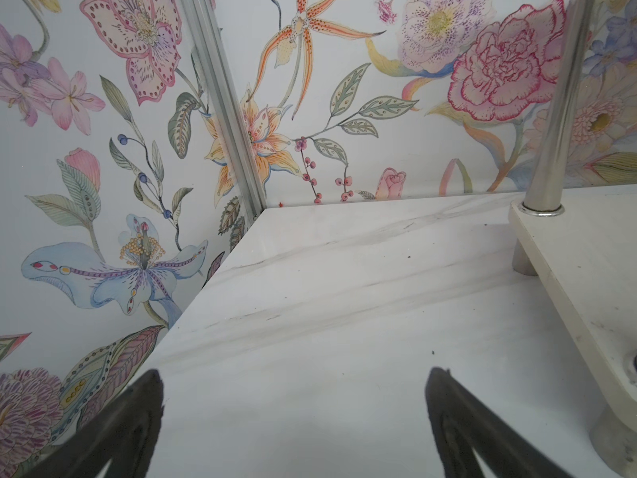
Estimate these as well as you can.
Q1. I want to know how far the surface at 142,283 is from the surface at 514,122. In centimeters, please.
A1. 57.6

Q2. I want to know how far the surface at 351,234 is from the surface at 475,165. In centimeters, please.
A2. 24.4

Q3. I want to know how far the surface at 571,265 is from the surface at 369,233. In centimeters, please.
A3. 22.5

